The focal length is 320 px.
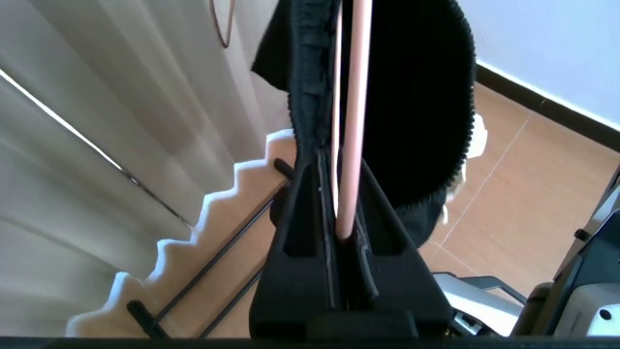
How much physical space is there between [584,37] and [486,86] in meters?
0.411

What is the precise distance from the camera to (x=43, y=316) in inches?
34.63

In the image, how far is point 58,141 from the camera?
65.3cm

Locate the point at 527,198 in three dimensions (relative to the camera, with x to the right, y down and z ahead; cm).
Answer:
(87.4, 9.5, 124.4)

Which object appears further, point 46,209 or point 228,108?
point 228,108

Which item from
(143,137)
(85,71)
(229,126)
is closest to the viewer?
(85,71)

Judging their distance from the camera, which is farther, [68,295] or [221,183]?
[221,183]

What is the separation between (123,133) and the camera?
789mm

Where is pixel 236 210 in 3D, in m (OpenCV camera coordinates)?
(-0.295, 0.150, 1.300)

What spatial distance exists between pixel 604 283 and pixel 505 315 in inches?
25.84

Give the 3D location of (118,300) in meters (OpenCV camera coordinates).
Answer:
(-0.699, 0.463, 1.147)

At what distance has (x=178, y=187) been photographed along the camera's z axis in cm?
108.6

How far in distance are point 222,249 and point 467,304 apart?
0.853m

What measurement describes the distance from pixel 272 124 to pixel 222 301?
2.305ft

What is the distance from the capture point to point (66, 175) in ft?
2.346

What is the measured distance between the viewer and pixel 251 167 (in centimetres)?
137.8

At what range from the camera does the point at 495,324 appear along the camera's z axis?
0.814 m

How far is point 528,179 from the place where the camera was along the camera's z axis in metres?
1.281

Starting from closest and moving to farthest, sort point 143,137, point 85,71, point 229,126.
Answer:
point 85,71 → point 143,137 → point 229,126

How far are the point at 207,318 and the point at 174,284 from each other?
0.602 feet

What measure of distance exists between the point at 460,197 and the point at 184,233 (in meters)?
1.105

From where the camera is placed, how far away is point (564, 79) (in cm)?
127.0
